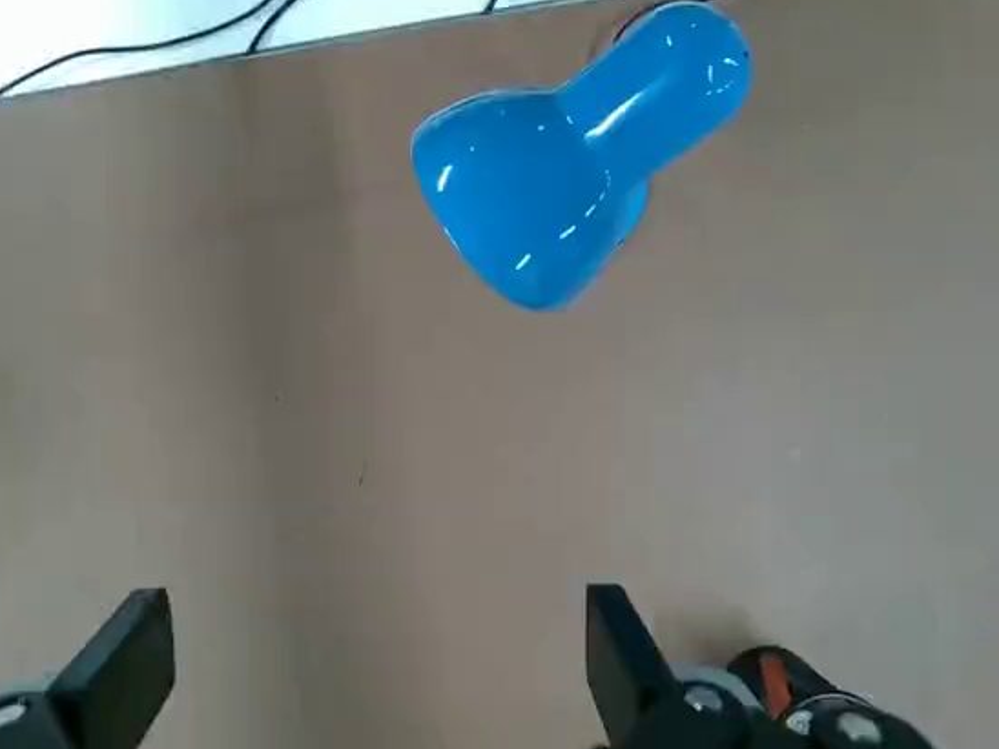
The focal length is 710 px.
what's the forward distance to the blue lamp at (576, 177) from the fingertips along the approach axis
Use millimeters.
149 mm from the fingertips.

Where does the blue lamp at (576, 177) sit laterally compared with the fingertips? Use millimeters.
Something like 71 mm to the right.

